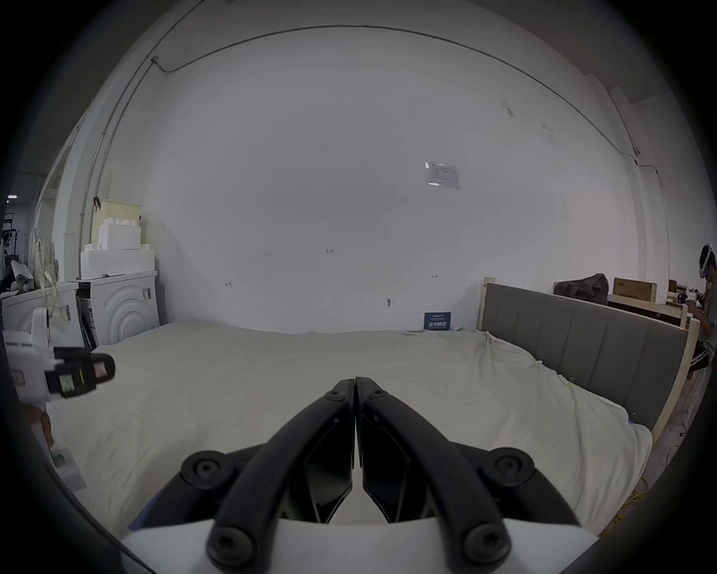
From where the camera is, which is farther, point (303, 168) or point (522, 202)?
point (522, 202)

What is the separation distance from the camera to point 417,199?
1153 mm

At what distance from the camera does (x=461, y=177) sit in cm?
114.3

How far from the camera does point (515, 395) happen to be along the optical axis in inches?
19.24

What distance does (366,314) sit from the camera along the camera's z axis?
3.993ft

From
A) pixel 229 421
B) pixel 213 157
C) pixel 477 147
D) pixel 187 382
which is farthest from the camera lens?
pixel 477 147

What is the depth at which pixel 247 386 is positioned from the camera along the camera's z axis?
574 millimetres

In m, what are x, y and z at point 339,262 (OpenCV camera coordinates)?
(-0.107, -0.140, 1.178)

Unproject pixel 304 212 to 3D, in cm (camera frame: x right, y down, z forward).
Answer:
(-31.1, -42.5, 113.5)

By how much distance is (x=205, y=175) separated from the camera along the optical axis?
1.06 metres

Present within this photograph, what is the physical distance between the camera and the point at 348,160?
1.11 meters

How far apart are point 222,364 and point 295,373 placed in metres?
0.31

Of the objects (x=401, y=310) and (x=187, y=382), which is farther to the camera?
(x=401, y=310)

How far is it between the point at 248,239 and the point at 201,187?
564 millimetres

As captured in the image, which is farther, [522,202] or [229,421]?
[522,202]

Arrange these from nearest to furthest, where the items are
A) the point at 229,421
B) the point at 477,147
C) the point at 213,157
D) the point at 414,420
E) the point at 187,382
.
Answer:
the point at 414,420, the point at 229,421, the point at 187,382, the point at 213,157, the point at 477,147

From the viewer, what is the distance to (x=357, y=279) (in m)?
1.19

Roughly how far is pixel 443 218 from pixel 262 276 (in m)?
1.13

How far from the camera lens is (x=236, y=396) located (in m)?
0.51

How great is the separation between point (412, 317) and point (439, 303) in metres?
0.19

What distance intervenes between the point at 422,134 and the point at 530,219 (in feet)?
3.26

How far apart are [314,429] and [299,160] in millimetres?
1349

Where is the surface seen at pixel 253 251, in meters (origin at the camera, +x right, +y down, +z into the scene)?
(-0.621, -0.212, 1.147)
